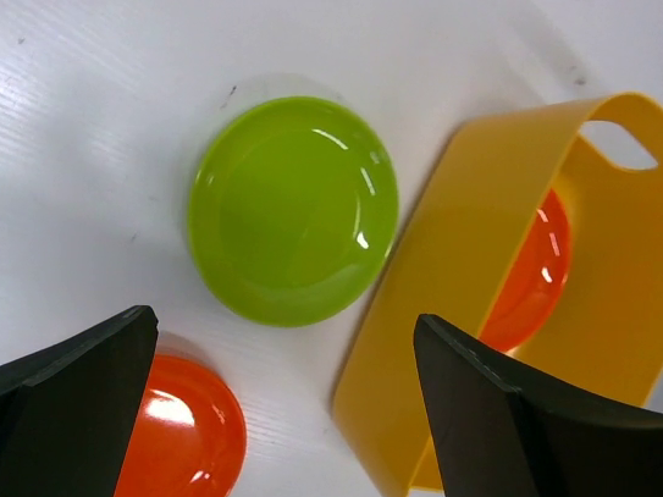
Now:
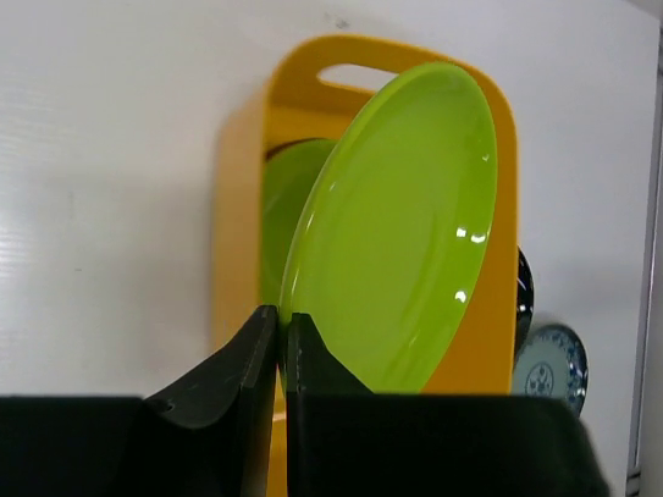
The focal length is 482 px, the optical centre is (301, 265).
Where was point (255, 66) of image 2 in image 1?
[503, 86]
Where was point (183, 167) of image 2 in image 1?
[412, 149]
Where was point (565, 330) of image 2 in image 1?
hidden
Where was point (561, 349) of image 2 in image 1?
hidden
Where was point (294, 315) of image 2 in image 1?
on the gripper
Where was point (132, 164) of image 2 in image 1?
[377, 126]
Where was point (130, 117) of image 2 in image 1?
[394, 84]
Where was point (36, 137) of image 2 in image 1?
[318, 66]
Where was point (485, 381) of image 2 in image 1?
hidden
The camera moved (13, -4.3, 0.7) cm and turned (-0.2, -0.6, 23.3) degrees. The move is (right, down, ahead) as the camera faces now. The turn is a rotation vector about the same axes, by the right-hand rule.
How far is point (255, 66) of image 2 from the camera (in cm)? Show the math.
Match in image 1: (503, 86)
Lens distortion: small
With the camera's turn undone = (503, 86) rotated by (0.2, 0.6, -23.3) degrees = (421, 17)
Parallax in x = 421 - 255 = 166 px
Pixels from centre = 421 - 301 = 120 px
Depth = (focal length * move right - pixels from centre * move ahead) / parallax = (482 * 13 - 120 * 0.7) / 166 = (6266 - 84) / 166 = 6182 / 166 = 37.2 cm
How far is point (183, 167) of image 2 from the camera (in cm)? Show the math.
Match in image 1: (412, 149)
Lens distortion: small
With the camera's turn undone = (412, 149) rotated by (0.2, 0.6, -23.3) degrees = (362, 111)
Parallax in x = 362 - 183 = 179 px
Pixels from centre = 362 - 301 = 61 px
Depth = (focal length * move right - pixels from centre * move ahead) / parallax = (482 * 13 - 61 * 0.7) / 179 = (6266 - 42.7) / 179 = 6223.3 / 179 = 34.8 cm
